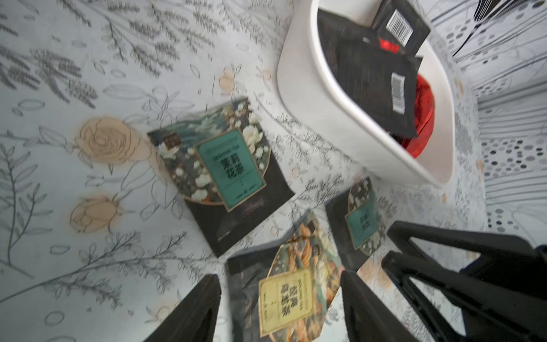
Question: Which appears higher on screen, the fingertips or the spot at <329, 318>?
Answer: the fingertips

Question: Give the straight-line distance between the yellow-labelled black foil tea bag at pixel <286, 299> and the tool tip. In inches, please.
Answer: 2.9

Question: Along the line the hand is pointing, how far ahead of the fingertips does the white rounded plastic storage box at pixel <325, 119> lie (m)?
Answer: 0.103

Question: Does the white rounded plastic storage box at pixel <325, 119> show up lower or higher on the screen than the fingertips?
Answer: higher

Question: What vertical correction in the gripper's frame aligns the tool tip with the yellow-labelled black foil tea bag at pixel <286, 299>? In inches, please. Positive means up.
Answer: -2.6

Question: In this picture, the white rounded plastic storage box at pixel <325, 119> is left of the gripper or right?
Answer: right

